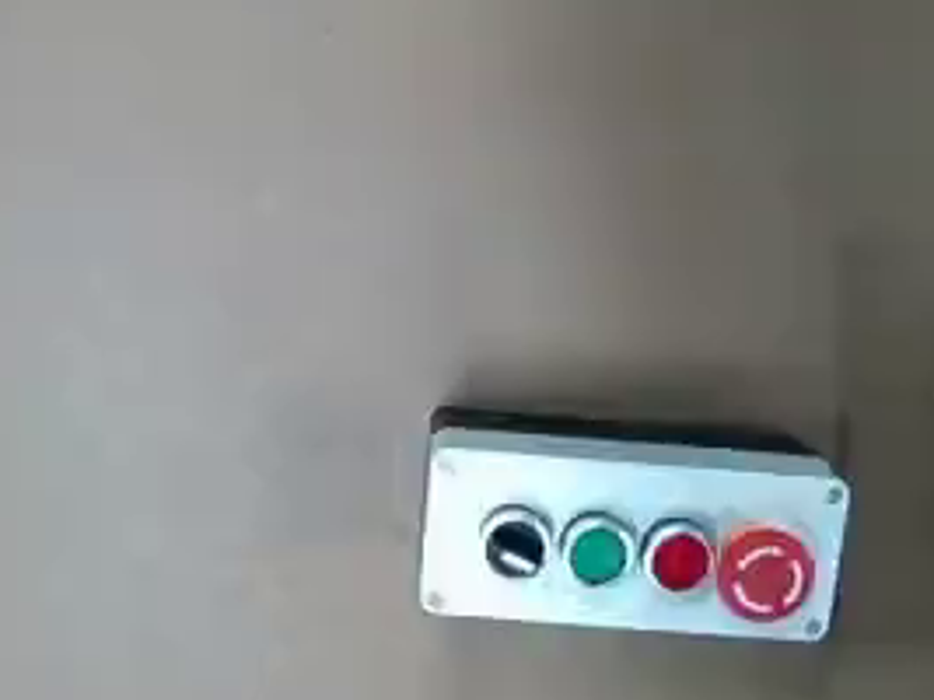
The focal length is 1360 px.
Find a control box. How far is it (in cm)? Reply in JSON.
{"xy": [634, 530], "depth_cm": 54.9}
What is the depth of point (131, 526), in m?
0.62
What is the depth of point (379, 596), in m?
0.63
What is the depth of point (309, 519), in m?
0.62
